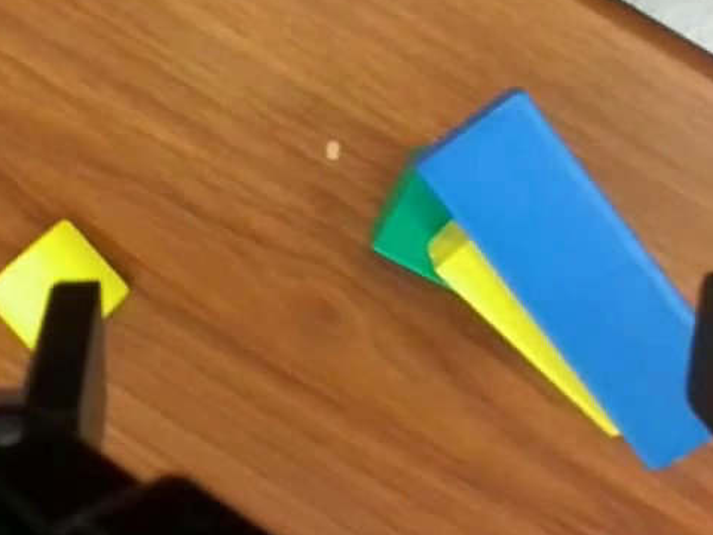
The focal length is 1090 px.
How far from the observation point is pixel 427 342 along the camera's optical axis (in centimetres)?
35.7

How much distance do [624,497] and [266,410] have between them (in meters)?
0.117

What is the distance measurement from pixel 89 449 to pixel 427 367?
0.831 ft

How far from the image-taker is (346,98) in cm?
34.1

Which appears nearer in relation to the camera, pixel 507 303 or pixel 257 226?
pixel 507 303

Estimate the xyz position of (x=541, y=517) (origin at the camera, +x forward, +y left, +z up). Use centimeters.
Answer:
(36.9, -5.8, -8.0)

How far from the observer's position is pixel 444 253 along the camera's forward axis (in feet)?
0.970

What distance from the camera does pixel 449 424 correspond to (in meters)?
0.363

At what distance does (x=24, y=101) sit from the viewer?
1.124 ft

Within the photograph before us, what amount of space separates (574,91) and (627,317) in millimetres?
92

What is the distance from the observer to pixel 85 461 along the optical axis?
4.25 inches

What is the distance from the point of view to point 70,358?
12.9cm

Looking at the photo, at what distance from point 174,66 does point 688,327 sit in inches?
6.70

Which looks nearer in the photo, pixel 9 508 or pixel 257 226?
pixel 9 508

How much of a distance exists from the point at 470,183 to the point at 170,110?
0.386 feet

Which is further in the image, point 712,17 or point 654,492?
point 712,17

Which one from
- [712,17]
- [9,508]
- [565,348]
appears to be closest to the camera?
[9,508]

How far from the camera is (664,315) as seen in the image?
273mm

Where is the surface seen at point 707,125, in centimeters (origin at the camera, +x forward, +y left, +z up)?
(34.0, -10.4, 4.3)

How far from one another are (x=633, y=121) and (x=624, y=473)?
0.112 metres

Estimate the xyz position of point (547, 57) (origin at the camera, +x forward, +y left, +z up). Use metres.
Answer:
(0.337, -0.057, 0.064)

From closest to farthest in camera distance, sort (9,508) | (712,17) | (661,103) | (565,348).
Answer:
(9,508) < (565,348) < (661,103) < (712,17)

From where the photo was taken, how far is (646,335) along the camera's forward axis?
27.5cm
